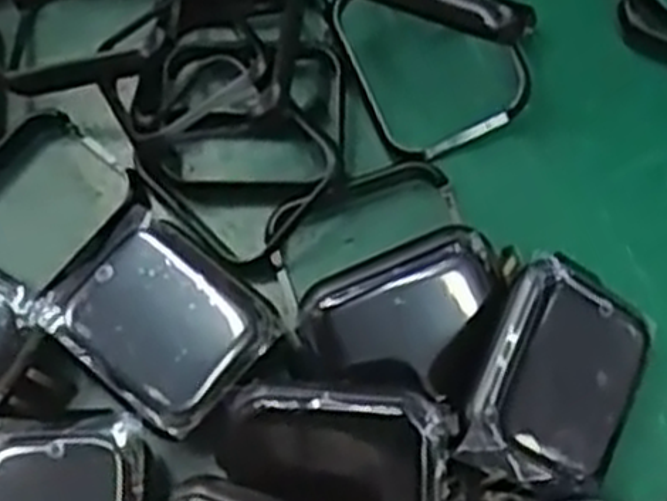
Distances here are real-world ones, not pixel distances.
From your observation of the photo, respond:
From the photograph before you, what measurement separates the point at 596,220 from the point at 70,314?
0.118m

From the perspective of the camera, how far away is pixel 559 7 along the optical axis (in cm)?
26.7

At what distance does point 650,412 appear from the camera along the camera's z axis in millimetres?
232

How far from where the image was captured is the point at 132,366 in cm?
22.8

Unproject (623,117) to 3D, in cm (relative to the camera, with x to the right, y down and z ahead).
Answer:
(6.8, -3.1, 25.8)

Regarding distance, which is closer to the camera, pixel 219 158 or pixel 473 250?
pixel 473 250

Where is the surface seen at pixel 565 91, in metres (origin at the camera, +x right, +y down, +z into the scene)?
(0.055, -0.037, 0.261)

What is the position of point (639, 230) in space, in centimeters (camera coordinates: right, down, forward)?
(6.9, -0.4, 24.6)

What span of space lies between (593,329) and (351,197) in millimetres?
66

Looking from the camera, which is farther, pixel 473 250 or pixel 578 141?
pixel 578 141

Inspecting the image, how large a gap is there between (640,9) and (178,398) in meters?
0.140

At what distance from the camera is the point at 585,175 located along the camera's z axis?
252mm

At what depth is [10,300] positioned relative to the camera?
23.6 centimetres

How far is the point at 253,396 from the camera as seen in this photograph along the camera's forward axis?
8.64 inches

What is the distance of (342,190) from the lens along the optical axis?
25.3 centimetres

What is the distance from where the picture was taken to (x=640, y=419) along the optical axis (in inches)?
9.12

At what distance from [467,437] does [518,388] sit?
0.047 feet

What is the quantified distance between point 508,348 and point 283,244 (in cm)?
6.5

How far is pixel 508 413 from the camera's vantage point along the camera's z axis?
212 millimetres

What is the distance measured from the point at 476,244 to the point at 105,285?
80mm
